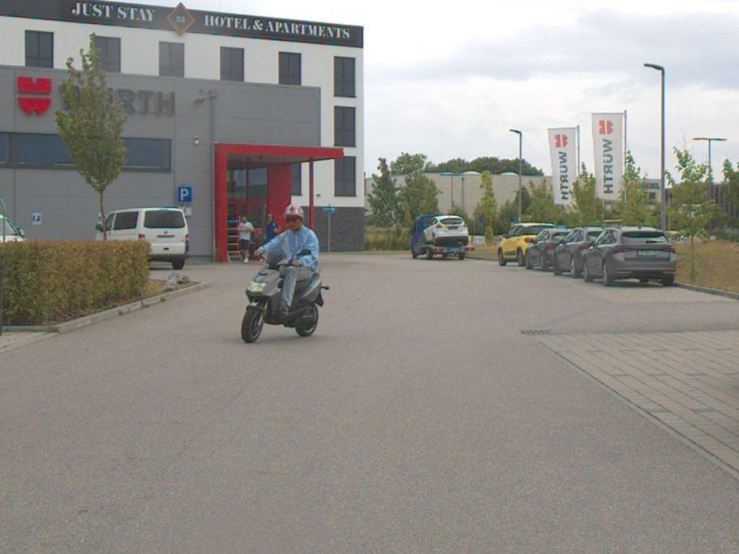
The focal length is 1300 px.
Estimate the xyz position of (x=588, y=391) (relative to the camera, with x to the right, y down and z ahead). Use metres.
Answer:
(2.03, 1.00, 11.97)

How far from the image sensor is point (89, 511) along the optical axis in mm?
6809

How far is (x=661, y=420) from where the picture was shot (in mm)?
10284

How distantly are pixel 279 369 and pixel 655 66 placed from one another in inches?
1037

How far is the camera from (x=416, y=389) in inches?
468

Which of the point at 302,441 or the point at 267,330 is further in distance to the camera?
the point at 267,330

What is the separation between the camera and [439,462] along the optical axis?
8303 millimetres

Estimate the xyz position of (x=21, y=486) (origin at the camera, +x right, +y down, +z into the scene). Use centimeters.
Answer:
(-194, 111, 735)

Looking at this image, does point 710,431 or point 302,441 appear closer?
point 302,441

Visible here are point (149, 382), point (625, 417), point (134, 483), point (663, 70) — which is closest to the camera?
point (134, 483)

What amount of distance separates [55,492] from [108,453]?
1.25 meters

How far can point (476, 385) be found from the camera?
40.2 ft

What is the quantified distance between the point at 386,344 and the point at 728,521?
987cm

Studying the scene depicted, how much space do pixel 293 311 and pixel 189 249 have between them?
2722 cm

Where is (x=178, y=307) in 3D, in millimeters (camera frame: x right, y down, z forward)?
(-3457, 512, 23709)

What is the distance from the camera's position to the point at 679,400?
1132 cm

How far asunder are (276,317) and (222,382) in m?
4.91

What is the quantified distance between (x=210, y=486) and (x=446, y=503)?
1389mm

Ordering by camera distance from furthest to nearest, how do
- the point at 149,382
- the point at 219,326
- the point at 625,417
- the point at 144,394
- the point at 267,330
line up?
the point at 219,326 > the point at 267,330 > the point at 149,382 > the point at 144,394 > the point at 625,417

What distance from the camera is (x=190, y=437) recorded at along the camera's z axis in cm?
904

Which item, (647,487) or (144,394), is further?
(144,394)

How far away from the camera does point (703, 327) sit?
18.6 meters

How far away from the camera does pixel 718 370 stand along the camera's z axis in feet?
44.2
